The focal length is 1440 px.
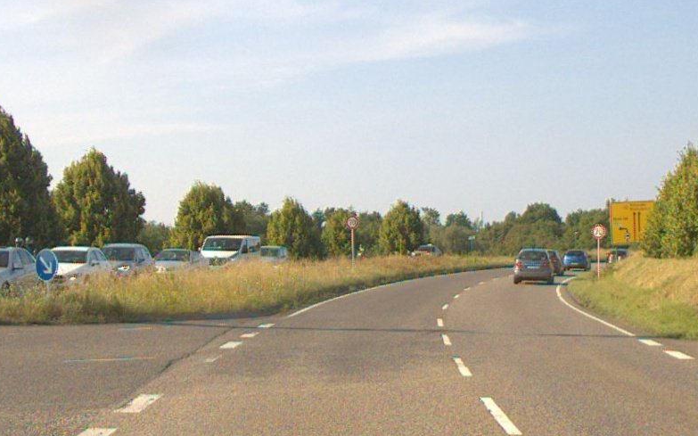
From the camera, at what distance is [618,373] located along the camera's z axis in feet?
61.4

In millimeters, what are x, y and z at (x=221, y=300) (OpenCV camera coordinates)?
(-2886, 1762, 32519)

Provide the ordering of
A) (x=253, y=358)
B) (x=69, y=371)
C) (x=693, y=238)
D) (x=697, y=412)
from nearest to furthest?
(x=697, y=412) → (x=69, y=371) → (x=253, y=358) → (x=693, y=238)

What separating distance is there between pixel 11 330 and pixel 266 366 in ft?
27.2

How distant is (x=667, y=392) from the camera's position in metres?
16.3

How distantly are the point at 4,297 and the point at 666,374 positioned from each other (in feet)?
46.5

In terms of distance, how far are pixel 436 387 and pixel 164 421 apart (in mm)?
4485

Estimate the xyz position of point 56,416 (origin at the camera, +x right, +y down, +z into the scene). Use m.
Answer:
(-2.64, 1.71, 12.98)

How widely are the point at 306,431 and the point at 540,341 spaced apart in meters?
13.6

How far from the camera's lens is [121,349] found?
21927mm

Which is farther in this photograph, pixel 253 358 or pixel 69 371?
pixel 253 358

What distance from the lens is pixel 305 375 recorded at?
58.2 ft

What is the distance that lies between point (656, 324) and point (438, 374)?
40.8 ft

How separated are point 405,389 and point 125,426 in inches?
178

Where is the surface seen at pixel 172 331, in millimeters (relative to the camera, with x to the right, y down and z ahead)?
(-3199, 1958, 26108)

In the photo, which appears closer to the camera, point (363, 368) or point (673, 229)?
point (363, 368)

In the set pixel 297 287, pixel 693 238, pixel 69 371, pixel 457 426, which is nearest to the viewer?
pixel 457 426

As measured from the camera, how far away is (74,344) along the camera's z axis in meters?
22.7

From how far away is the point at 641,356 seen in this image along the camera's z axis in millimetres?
22136

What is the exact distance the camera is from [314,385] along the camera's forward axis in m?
16.3

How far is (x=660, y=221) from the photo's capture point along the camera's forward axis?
76.0 meters

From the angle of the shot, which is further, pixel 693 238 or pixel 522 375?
pixel 693 238

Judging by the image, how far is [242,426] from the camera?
1246cm
